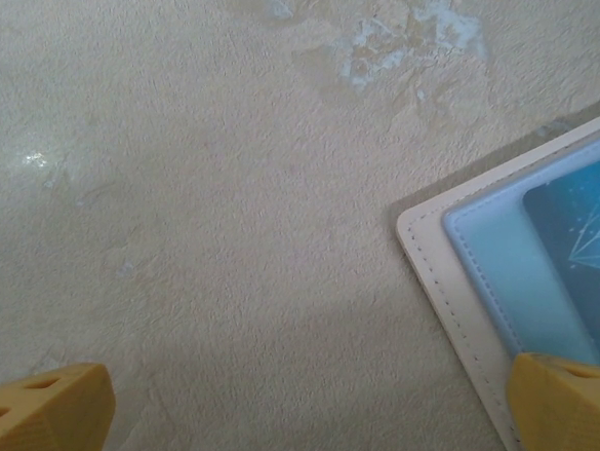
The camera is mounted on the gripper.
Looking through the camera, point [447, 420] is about 3.8 inches away.
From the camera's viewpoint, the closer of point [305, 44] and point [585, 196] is point [585, 196].
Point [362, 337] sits 4.0 inches from the camera.
